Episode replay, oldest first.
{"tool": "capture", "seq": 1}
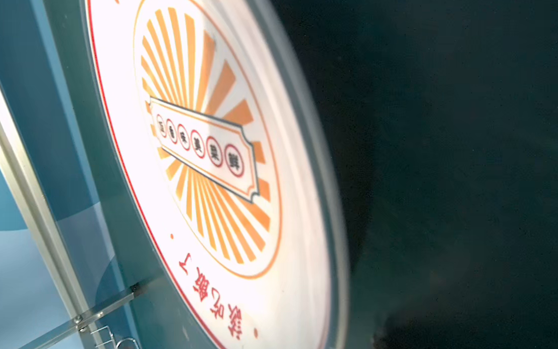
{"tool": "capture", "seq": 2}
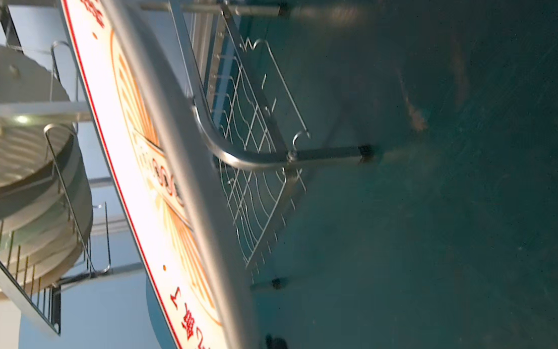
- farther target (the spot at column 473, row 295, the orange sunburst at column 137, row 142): the spot at column 473, row 295
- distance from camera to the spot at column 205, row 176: 0.066 m
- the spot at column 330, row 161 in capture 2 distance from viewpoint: 0.314 m
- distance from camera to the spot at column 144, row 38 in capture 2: 0.068 m
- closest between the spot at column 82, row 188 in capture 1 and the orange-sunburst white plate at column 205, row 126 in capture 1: the orange-sunburst white plate at column 205, row 126 in capture 1
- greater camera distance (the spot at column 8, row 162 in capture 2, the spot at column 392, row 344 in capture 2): the spot at column 392, row 344 in capture 2
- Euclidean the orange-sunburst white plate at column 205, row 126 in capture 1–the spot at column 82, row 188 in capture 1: 0.442 m
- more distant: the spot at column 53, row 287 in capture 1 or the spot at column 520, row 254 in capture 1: the spot at column 53, row 287 in capture 1
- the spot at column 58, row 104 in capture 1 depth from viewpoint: 0.403 m
